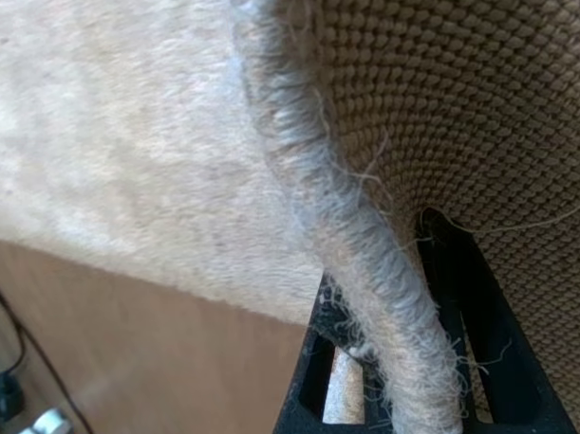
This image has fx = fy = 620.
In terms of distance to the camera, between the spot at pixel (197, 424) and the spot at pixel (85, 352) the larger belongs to the spot at pixel (85, 352).
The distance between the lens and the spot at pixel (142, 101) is 16.7 in.
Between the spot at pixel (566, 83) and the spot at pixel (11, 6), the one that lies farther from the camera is the spot at pixel (11, 6).
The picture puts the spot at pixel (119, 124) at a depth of 18.1 in.
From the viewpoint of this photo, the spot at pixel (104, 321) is 26.8 in away.
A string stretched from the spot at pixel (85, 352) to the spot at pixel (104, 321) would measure 4.4 in.
